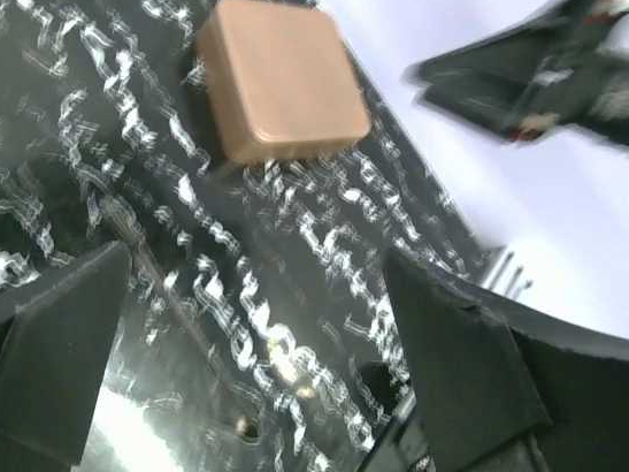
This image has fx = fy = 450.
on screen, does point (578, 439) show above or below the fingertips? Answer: below
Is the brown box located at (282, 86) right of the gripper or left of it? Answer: right
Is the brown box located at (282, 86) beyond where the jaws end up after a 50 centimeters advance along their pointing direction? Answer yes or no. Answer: no
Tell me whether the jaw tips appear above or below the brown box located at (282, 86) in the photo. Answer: below
